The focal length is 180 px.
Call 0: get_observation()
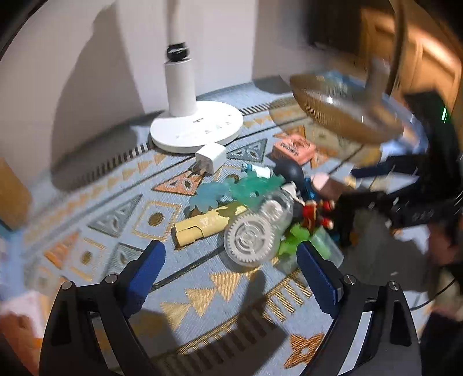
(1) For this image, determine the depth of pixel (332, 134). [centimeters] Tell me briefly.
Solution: Looks like 28.9 cm.
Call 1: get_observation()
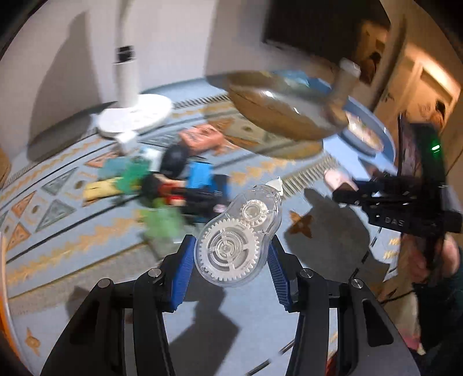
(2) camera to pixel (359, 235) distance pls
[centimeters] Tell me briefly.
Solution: 20.6 cm or so.
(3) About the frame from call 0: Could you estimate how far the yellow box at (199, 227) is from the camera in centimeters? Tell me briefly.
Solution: The depth is 16.1 cm.
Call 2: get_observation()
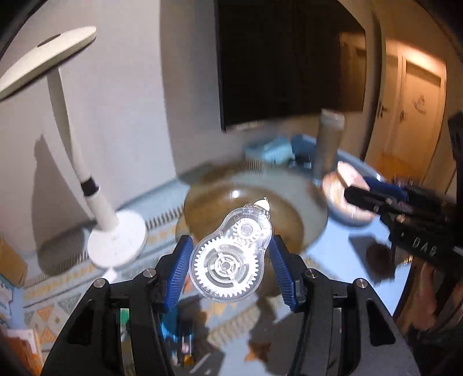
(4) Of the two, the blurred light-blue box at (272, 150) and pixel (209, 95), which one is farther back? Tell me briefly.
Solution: The blurred light-blue box at (272, 150) is the more distant one.
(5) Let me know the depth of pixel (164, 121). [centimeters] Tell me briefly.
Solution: Estimated at 36.3 cm.
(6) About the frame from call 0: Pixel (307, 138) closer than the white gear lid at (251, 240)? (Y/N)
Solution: N
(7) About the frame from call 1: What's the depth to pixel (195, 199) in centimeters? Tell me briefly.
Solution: It's roughly 17.0 cm from the lens.
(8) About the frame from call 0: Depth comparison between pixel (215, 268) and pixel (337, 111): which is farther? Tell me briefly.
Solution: It's pixel (337, 111).
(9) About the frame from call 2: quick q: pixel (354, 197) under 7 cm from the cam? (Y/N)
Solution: N
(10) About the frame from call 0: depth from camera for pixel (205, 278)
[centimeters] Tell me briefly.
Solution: Close to 14.1 cm.
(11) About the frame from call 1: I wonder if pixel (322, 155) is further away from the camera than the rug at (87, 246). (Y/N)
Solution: Y
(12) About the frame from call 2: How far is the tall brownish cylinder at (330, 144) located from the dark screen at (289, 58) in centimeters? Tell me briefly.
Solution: I'd say 25.1 cm.
